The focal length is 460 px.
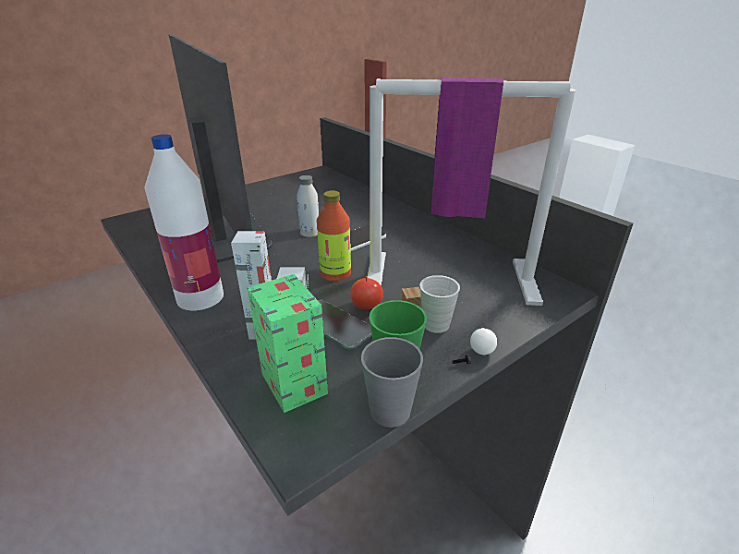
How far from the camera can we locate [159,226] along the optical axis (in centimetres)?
77.0

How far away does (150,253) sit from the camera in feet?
3.42

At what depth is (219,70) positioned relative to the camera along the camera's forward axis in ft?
2.28

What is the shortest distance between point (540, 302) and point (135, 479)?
144.5cm

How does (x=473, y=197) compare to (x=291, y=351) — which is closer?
(x=291, y=351)

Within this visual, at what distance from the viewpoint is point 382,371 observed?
650mm

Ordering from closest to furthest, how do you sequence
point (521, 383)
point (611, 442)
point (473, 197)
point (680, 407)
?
point (473, 197) → point (521, 383) → point (611, 442) → point (680, 407)

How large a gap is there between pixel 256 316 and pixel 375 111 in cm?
40.0

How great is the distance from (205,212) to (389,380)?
0.46 metres

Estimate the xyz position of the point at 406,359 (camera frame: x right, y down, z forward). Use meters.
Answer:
(0.052, 0.115, 0.633)

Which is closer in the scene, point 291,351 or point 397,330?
point 291,351

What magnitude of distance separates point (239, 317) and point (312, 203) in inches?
13.84

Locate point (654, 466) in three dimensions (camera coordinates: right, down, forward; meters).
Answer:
(0.981, 0.653, 1.571)

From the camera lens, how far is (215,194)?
1.01 meters

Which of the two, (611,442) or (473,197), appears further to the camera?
(611,442)

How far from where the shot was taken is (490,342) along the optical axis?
0.73m

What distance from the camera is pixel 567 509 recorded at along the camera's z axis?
1.44 meters

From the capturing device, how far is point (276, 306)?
0.59m

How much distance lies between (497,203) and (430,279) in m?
0.33

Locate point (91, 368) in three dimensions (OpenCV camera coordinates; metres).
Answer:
(-1.205, 0.399, 1.982)

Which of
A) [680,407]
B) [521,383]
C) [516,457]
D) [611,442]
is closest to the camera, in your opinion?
[521,383]

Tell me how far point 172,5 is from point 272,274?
83.60 inches

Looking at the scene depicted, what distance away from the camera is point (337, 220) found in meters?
0.88
